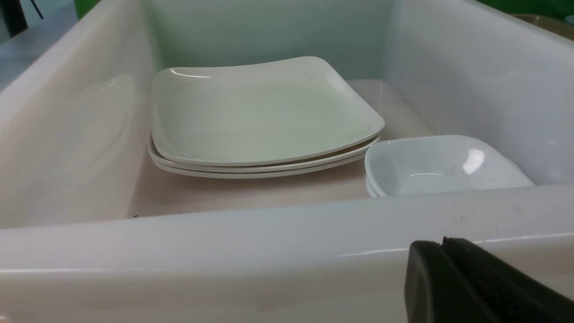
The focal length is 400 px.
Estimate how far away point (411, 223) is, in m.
0.151
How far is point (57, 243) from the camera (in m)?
0.144
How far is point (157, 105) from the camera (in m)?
0.461
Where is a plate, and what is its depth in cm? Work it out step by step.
Pixel: (276, 112)
Endpoints: (151, 122), (367, 104)
Size in the image = √((367 - 151)² + (122 - 104)²) = 217 px
Physical size ≈ 23.9 cm
Depth = focal length · physical size / size in the image = 400 · 23.9 / 217 = 44.1 cm
